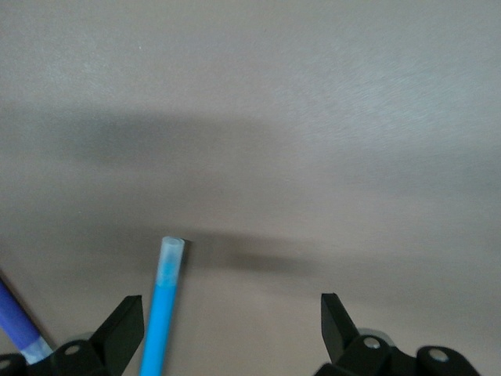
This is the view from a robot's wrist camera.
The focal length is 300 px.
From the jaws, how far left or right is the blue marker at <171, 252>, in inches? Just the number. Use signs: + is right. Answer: -1.8
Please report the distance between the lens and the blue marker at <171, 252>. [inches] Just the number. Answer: 8.4
